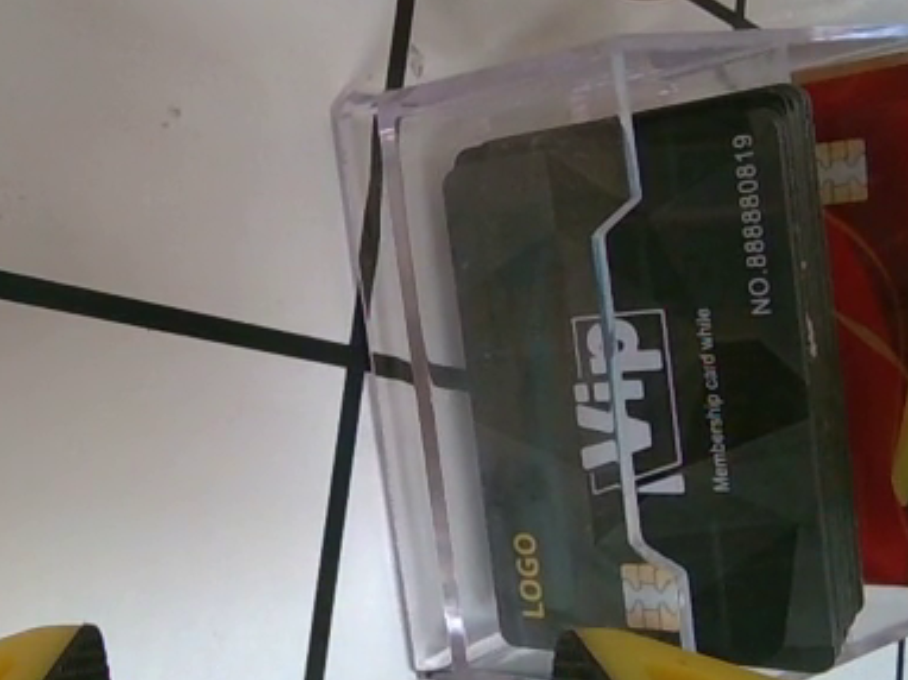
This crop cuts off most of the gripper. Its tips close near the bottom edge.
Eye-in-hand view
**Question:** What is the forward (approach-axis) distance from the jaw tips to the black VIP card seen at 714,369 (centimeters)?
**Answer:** 5.4 cm ahead.

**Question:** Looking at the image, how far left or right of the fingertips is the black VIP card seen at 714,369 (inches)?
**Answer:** From here, 2.3 in to the right.

